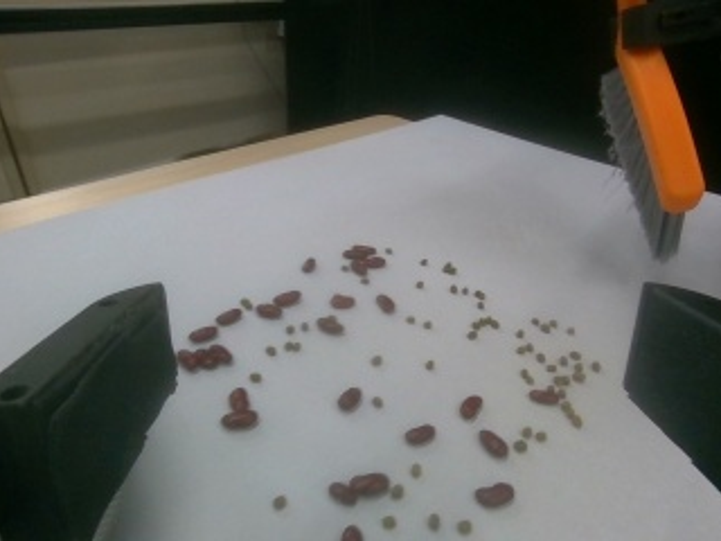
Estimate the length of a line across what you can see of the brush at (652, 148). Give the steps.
Real span: about 13.2 cm
Edge pixels: (617, 33), (679, 235)
Apparent span = sqrt((679 - 617)^2 + (235 - 33)^2) = 211 px
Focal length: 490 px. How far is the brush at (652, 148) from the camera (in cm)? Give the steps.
Depth = focal length * real span / apparent span = 490 * 13.2 / 211 = 30.7 cm
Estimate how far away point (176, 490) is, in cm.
19.8
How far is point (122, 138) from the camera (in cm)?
143.5
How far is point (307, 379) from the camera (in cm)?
25.2
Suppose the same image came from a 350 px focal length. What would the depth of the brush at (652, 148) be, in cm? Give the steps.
Depth = focal length * real span / apparent span = 350 * 13.2 / 211 = 21.9 cm
